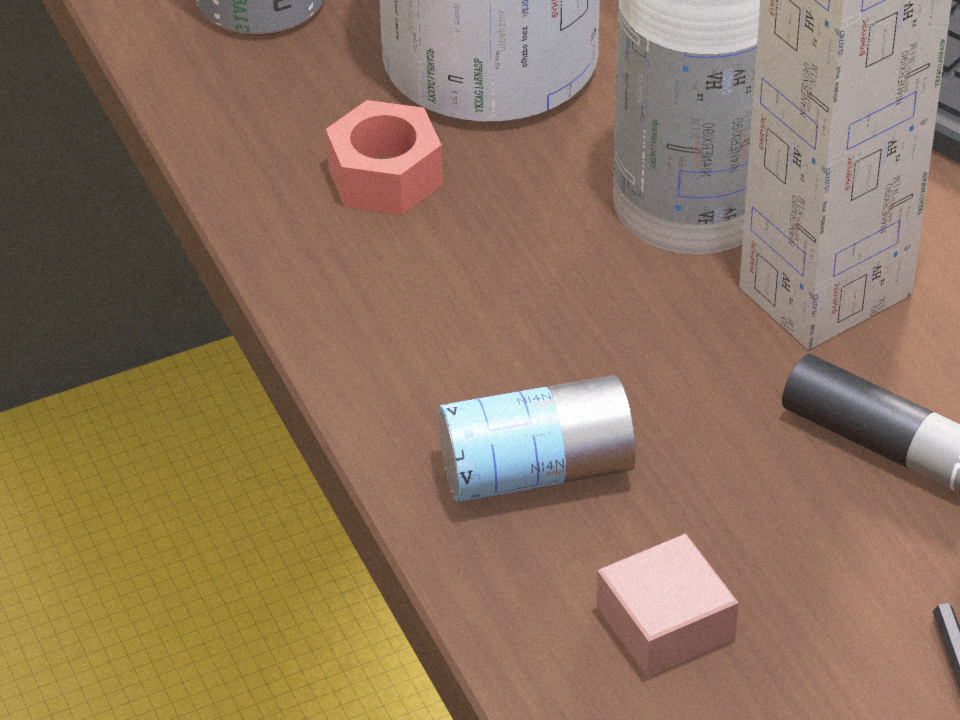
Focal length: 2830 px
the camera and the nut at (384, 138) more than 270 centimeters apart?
No.
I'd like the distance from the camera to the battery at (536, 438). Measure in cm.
Roughly 93.8 centimeters.
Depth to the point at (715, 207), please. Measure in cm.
Roughly 102.4 centimeters.
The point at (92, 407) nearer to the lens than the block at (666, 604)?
No.
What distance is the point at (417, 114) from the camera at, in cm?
Roughly 106.6 centimeters.
